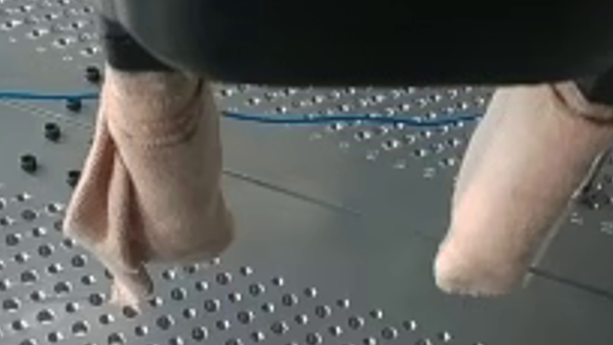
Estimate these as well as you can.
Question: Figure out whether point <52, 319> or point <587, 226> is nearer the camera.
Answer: point <52, 319>

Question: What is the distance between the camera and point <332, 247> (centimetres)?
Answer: around 55.1 centimeters

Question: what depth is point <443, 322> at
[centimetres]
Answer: around 52.7 centimeters

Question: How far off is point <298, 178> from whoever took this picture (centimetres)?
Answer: around 58.5 centimeters

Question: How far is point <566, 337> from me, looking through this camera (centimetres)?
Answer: around 53.4 centimeters

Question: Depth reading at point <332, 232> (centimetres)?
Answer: around 55.9 centimeters

